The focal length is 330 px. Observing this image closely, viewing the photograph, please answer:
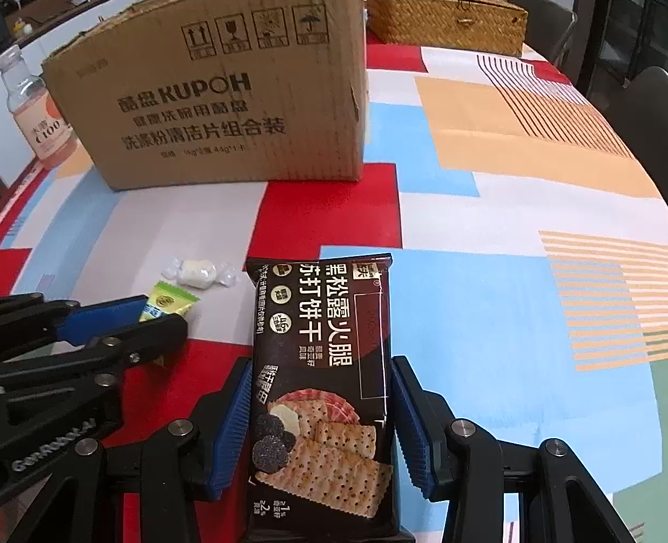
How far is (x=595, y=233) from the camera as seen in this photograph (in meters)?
0.199

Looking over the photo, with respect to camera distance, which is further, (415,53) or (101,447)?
(415,53)

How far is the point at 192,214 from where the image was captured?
23.2 cm

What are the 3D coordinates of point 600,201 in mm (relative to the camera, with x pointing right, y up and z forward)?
(233, 61, 218)

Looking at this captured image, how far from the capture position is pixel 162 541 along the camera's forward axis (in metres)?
0.040

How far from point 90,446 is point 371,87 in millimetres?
383

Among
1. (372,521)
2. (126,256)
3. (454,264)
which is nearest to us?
(372,521)

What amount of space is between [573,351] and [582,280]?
55 millimetres

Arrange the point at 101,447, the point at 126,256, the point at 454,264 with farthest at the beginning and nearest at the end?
1. the point at 126,256
2. the point at 454,264
3. the point at 101,447

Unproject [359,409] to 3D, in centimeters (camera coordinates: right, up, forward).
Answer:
(0.9, -4.5, 10.3)

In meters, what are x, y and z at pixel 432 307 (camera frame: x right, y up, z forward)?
(0.054, -0.020, 0.177)

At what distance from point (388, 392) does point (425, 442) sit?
0.106 feet

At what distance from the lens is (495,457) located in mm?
65

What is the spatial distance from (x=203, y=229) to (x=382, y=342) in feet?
0.533

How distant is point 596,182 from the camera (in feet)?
0.760

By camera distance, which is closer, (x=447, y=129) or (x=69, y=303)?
(x=69, y=303)

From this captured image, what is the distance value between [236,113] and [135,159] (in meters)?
0.106

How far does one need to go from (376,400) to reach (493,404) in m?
0.080

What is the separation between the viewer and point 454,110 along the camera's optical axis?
0.296 m

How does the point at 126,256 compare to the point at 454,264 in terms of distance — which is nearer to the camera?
the point at 454,264

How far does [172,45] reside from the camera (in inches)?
5.67

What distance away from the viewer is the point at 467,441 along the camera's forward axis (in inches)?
2.82

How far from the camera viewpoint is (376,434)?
99 millimetres
